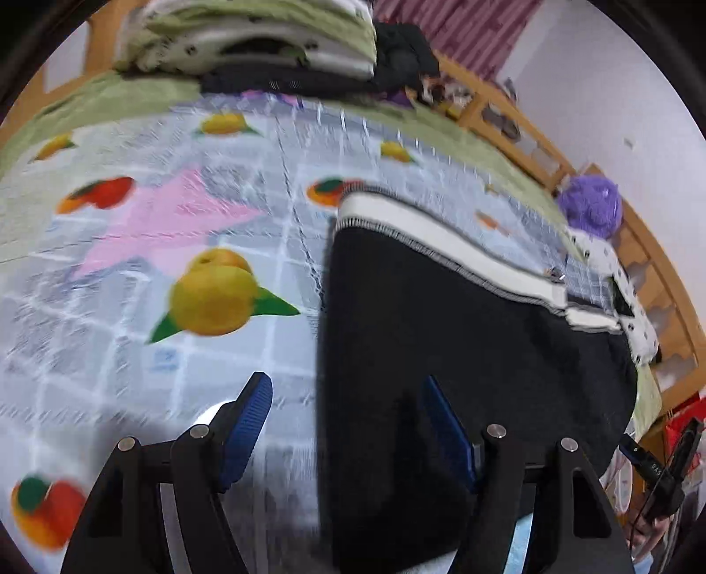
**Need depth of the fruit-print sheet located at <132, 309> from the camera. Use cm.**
11.4 cm.

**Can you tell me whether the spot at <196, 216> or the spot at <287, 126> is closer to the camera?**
The spot at <196, 216>.

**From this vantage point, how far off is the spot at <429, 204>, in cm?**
30.6 cm.

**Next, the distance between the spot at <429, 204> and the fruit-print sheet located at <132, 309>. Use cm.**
31.7 cm.

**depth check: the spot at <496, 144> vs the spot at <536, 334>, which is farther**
The spot at <496, 144>.

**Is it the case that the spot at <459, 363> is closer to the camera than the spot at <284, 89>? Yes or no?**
Yes.

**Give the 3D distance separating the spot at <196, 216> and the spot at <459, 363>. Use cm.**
21.0 cm.

